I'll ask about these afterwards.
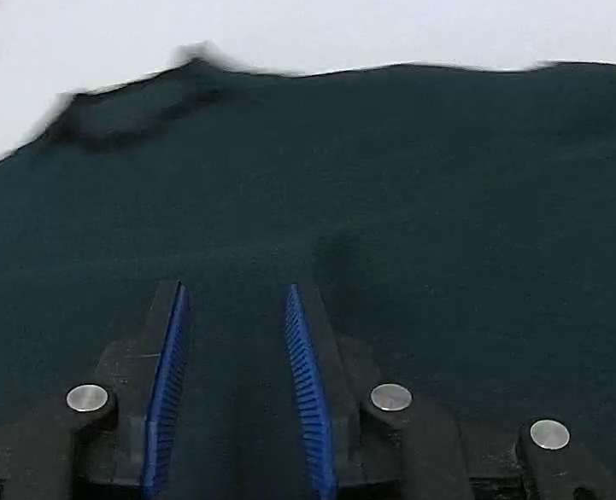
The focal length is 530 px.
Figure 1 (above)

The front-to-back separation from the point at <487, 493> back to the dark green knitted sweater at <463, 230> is 3.3 inches.
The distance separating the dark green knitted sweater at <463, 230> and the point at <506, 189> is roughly 0.8 inches.
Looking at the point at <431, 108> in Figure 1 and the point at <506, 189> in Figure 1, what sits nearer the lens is the point at <506, 189> in Figure 1.
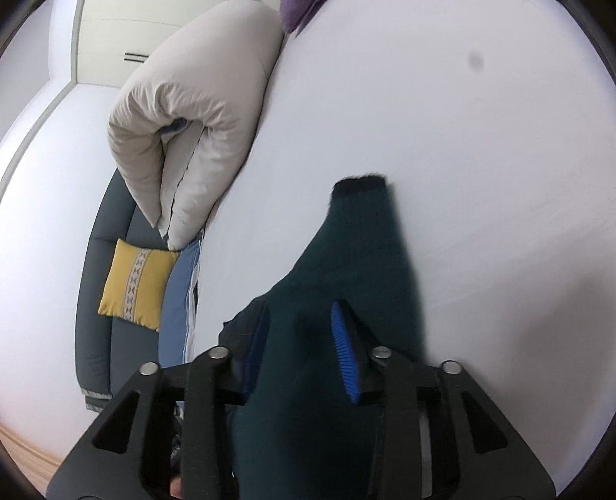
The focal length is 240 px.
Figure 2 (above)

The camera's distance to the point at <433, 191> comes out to 3.8 inches.
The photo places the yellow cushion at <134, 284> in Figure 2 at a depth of 36.8 inches.
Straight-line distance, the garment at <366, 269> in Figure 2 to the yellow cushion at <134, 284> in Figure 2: 46.3 inches.
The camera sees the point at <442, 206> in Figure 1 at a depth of 6.5 inches.
